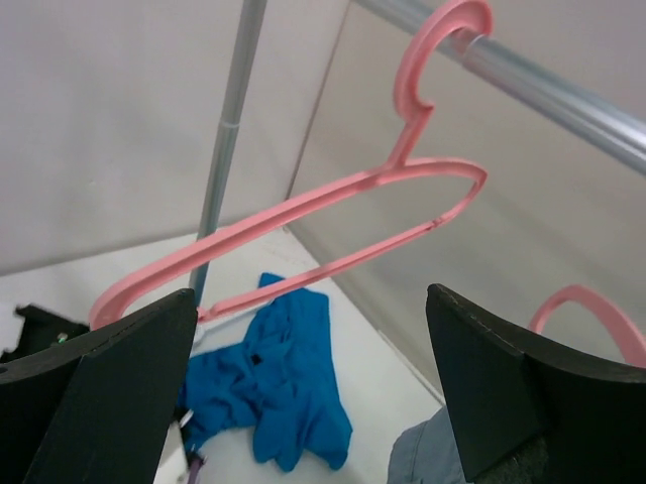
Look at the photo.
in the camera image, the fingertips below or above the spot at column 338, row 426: Above.
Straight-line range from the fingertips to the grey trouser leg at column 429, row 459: 28 centimetres.
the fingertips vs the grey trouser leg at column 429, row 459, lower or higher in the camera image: Higher.
